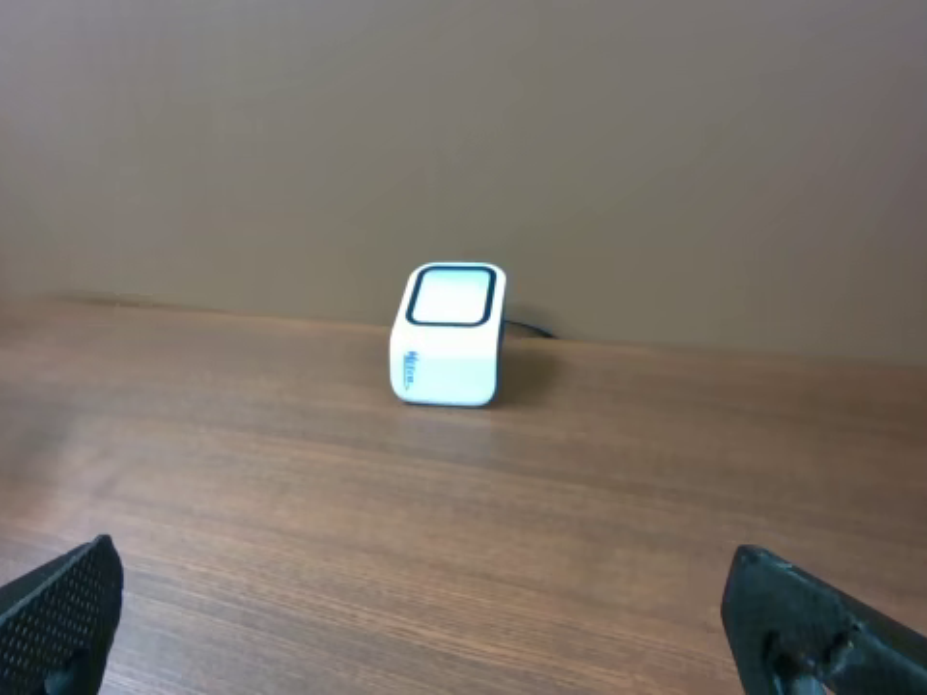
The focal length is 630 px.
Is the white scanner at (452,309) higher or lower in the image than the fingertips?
higher
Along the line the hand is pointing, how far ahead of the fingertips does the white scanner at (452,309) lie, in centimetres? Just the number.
42.9
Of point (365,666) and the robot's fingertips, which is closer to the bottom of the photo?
point (365,666)
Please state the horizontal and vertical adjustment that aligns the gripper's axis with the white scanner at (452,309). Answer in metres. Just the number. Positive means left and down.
(-0.023, 0.123)
